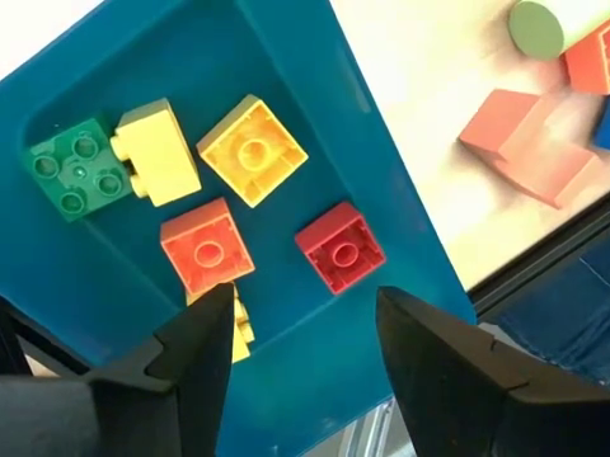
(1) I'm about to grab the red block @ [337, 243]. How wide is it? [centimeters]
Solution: Around 3.1 cm, I'd say.
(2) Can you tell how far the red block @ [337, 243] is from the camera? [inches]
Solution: The red block @ [337, 243] sits about 7.6 in away.
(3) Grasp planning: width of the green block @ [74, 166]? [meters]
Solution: I'd estimate 0.030 m.
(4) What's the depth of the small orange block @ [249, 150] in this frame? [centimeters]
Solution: It's 16.4 cm away.
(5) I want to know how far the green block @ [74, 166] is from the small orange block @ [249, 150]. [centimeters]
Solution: Around 6.7 cm.
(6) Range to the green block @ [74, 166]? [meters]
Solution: Somewhere near 0.153 m.
